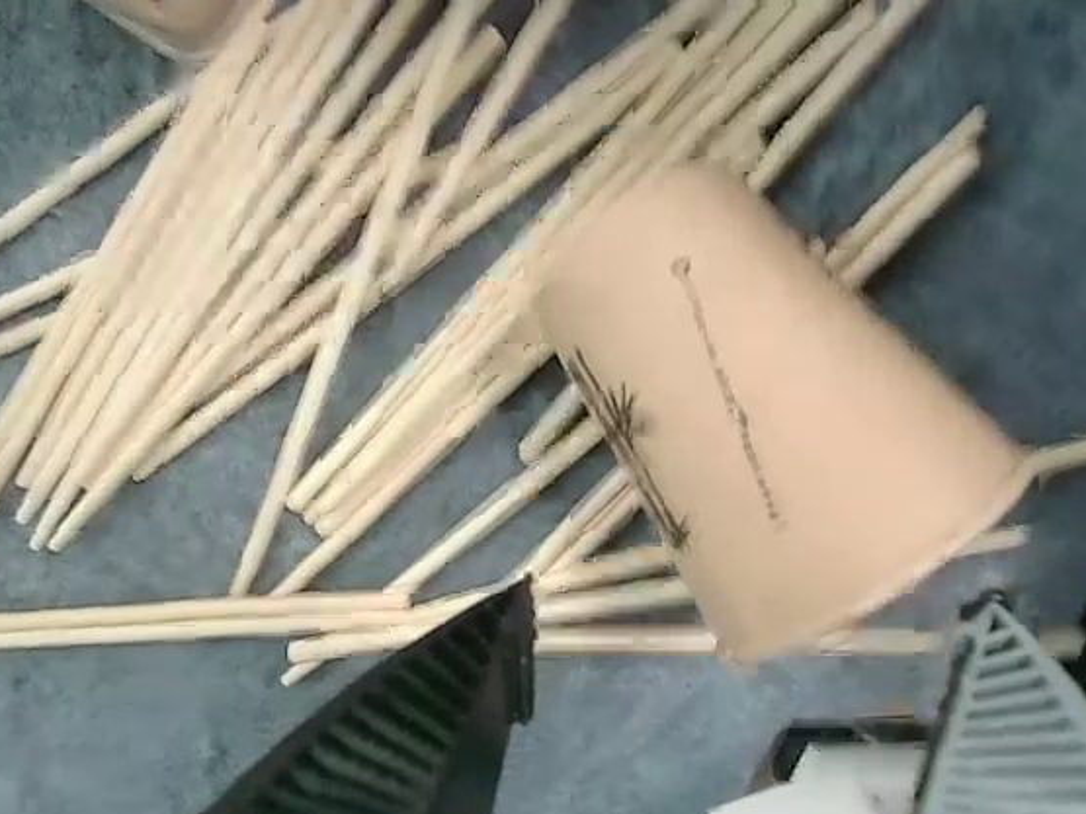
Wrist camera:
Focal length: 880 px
estimated width of the brown paper cup at (x=811, y=467):
5.7 centimetres
the brown paper cup at (x=811, y=467) long side:
9.0 centimetres
sensor-to-brown paper cup at (x=811, y=467) distance:
16.1 centimetres
